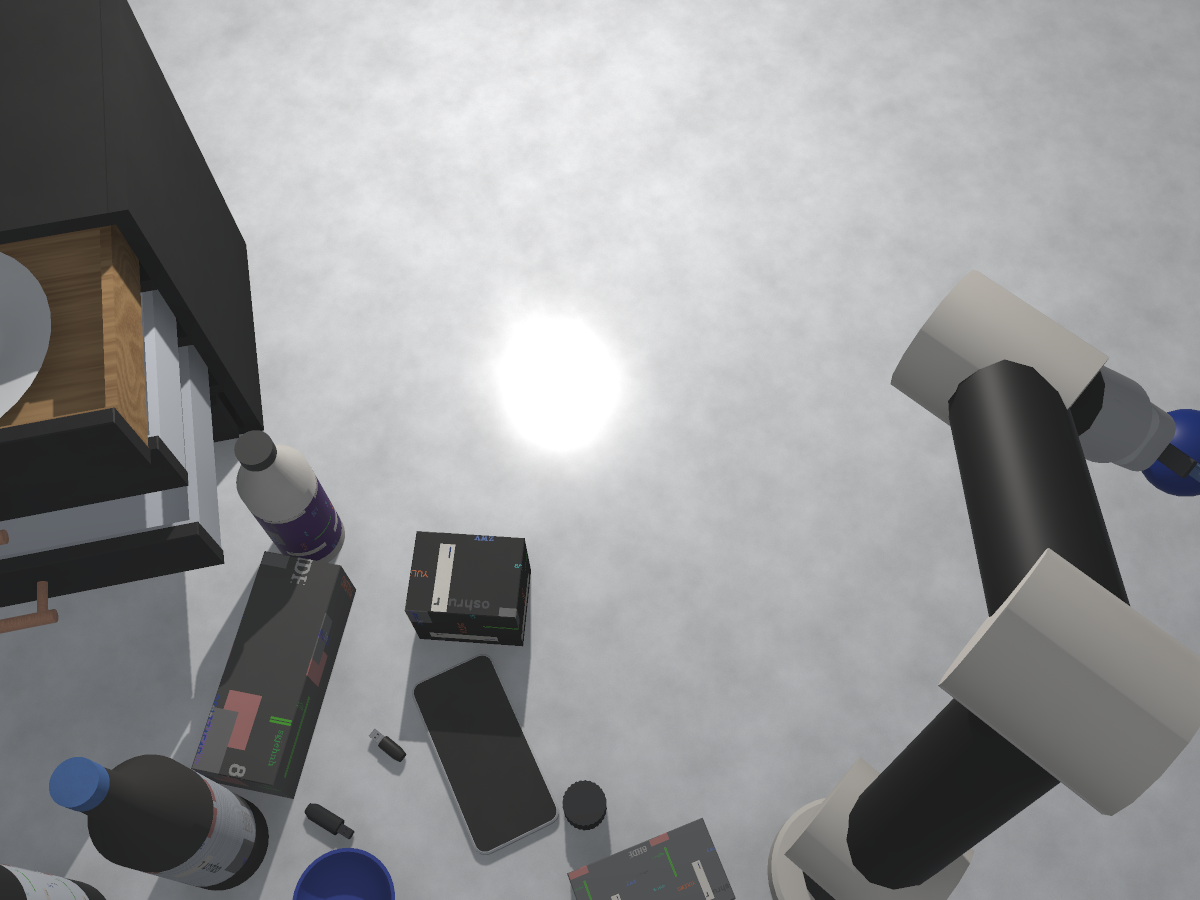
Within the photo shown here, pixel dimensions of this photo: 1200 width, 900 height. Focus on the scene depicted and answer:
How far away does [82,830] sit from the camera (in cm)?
99.4

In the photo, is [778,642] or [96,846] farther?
[778,642]

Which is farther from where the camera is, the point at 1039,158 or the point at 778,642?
the point at 1039,158

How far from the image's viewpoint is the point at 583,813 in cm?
96.7

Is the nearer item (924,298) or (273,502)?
(273,502)

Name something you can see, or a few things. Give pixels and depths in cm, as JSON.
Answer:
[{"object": "bottle", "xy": [287, 498], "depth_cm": 96.2}, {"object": "phone", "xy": [485, 754], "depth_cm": 100.9}]

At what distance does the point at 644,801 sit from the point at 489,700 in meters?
0.158

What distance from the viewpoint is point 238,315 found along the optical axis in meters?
1.135

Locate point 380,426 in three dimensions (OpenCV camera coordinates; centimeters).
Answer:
(-21.4, -2.3, 115.2)

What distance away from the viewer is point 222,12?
1383 millimetres

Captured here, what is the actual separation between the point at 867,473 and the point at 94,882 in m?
0.766

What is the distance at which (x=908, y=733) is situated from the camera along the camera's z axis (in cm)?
102.0

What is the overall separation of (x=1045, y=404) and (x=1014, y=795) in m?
0.215

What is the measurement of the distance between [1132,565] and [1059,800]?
23.2 centimetres

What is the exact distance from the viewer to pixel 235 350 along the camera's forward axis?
109.1 cm

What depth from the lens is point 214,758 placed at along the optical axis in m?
0.951

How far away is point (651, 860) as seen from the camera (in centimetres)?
90.9

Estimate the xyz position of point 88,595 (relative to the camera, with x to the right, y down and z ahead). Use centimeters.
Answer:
(-46.8, 13.3, 108.2)
